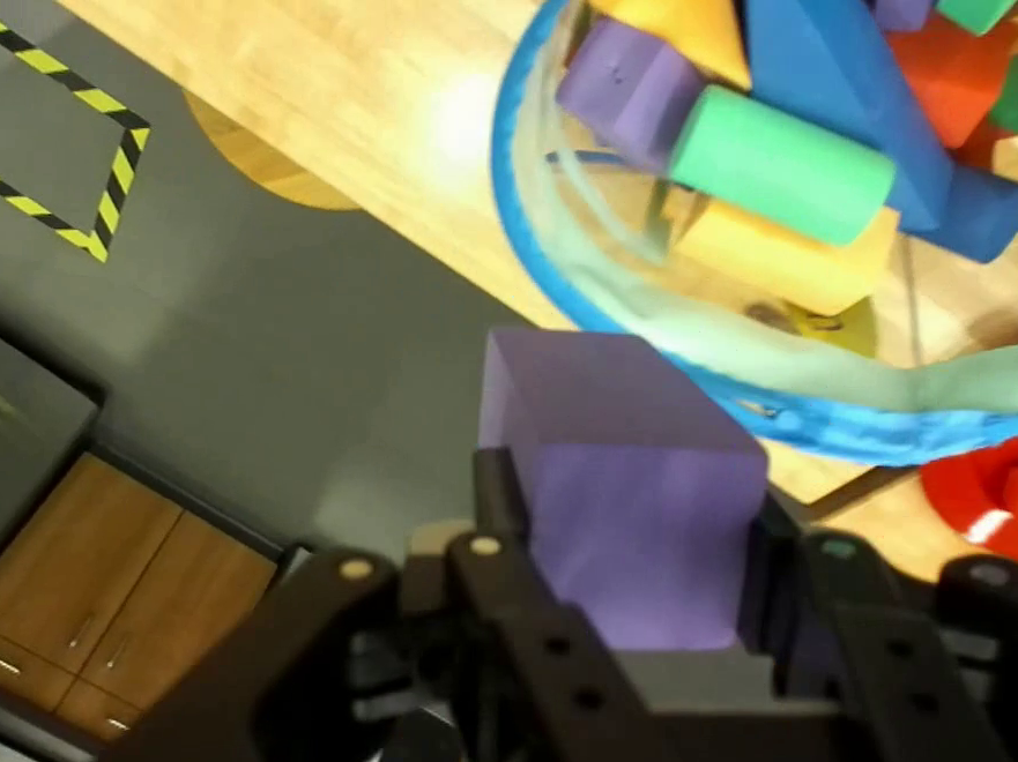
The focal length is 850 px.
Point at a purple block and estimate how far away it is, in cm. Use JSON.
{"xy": [640, 469], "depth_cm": 13.6}
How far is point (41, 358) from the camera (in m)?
2.502
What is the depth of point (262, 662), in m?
0.098
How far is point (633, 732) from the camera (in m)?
0.081
